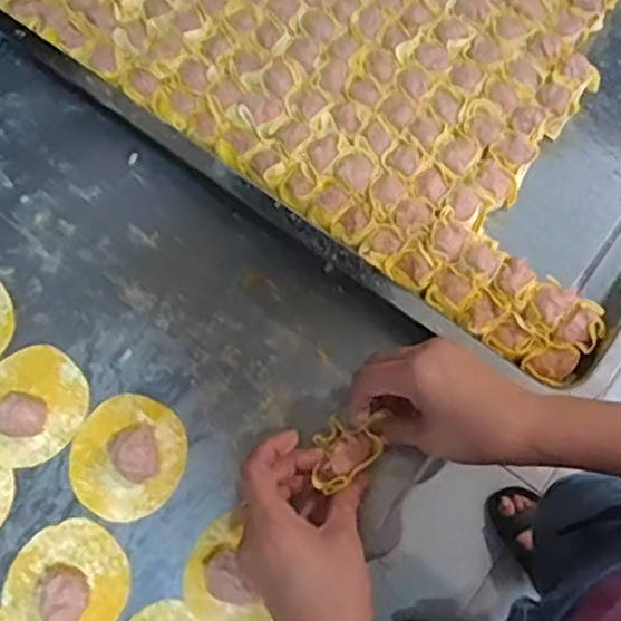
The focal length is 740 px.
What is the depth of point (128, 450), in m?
0.49
